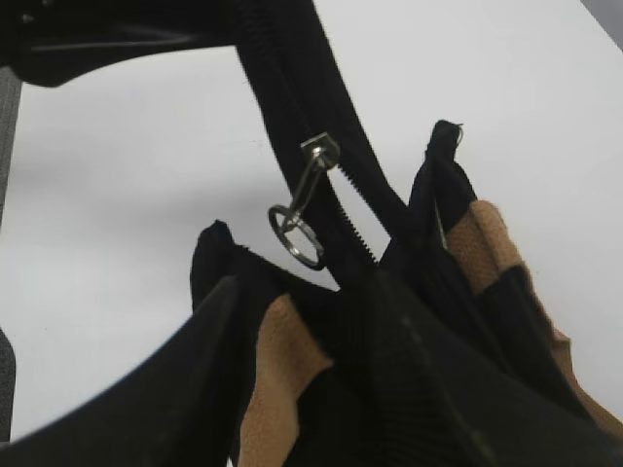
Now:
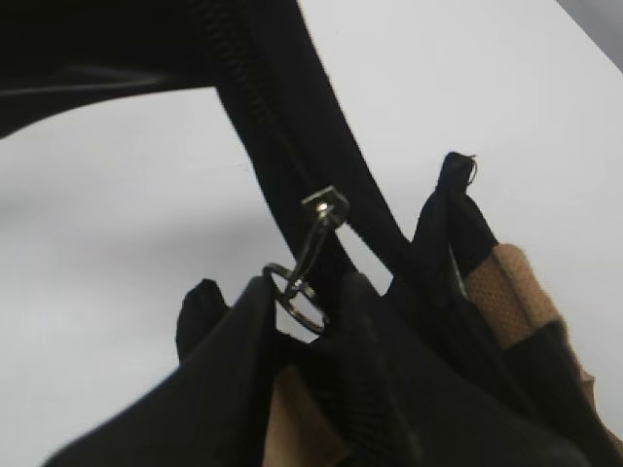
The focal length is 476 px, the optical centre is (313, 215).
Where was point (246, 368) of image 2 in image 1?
on the gripper
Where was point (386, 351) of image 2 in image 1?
on the gripper
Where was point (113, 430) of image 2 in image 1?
on the gripper
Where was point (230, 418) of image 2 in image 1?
on the gripper
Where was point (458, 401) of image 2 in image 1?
on the gripper
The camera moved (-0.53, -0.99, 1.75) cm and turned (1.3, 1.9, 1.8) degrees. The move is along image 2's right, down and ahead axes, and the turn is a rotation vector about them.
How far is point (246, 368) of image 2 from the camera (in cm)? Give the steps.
Same point in image 1: it moves with the camera, so can't triangulate
Depth by eye ≈ 7.8 cm
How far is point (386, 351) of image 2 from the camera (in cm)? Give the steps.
Same point in image 1: it moves with the camera, so can't triangulate
Depth by eye ≈ 8.4 cm
